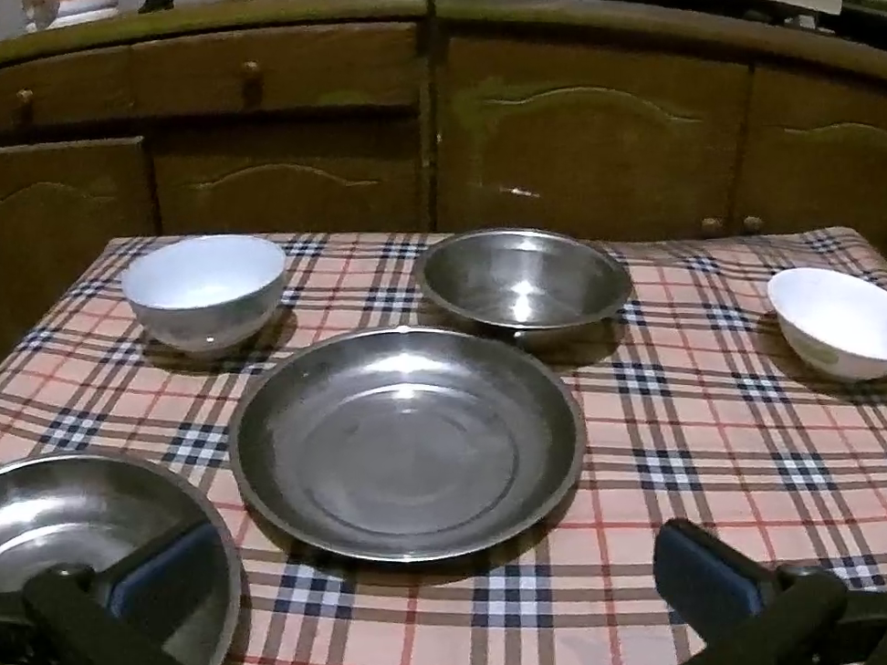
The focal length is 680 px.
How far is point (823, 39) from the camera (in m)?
0.651
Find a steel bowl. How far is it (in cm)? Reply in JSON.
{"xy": [533, 285], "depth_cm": 57.2}
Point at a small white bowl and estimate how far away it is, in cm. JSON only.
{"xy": [848, 327], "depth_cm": 52.9}
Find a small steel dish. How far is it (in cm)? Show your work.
Location: (396, 446)
Edge pixels: (233, 464), (582, 424)
Apparent size = √((582 − 233)² + (464 − 424)²) = 351 px
Real size ≈ 20.8 cm
Distance = focal length × real size / apparent size = 680 × 20.8 / 351 = 40.3 cm
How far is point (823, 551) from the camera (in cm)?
34.2
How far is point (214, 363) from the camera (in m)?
0.500
